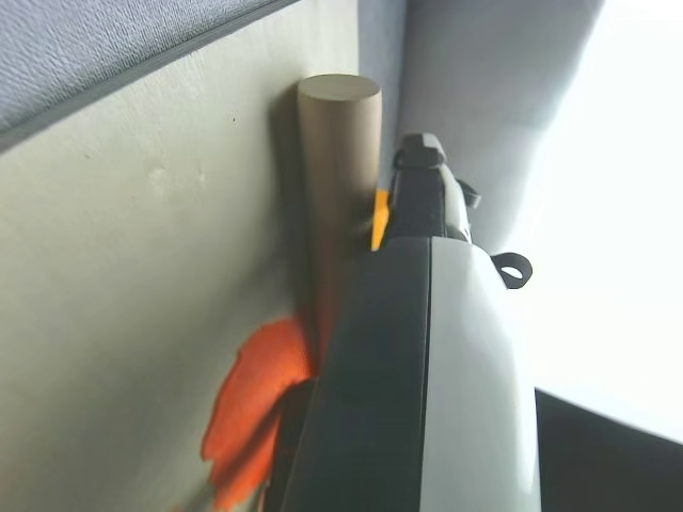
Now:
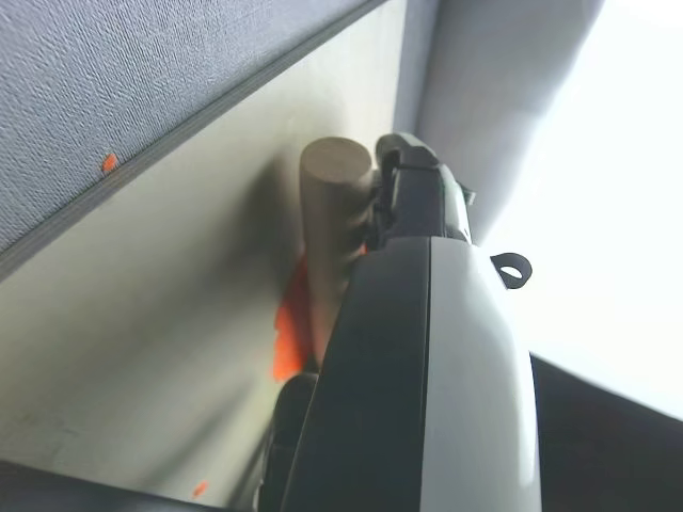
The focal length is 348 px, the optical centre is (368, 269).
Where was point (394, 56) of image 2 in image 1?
[349, 69]
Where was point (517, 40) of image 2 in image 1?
[506, 42]
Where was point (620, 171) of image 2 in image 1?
[642, 186]
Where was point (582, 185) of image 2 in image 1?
[597, 205]
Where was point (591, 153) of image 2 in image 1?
[606, 167]
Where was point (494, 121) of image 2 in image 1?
[487, 140]
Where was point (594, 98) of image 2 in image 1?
[606, 104]
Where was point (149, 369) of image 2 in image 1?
out of view
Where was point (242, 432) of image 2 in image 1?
out of view
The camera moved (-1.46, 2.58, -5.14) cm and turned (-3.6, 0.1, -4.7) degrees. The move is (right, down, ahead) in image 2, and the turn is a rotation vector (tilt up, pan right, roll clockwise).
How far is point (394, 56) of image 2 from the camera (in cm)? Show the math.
Match in image 1: (349, 69)
Lens distortion: small
Corrected for the turn = (349, 69) rotated by (3.6, -0.1, 4.7) degrees = (366, 38)
Shift in x = 366 - 394 = -28 px
Pixels from centre = 366 - 368 = -2 px
Depth = (focal length · move right - pixels from centre · move ahead) / shift = (348 · (-1.46) - (-2) · (-5.14)) / (-28) = (-508.08 - 10.28) / (-28) = -518.36 / (-28) = 18.5 cm
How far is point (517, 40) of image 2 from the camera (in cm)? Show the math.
Match in image 1: (506, 42)
Lens distortion: too large to triangulate
Depth by eye ≈ 23.6 cm
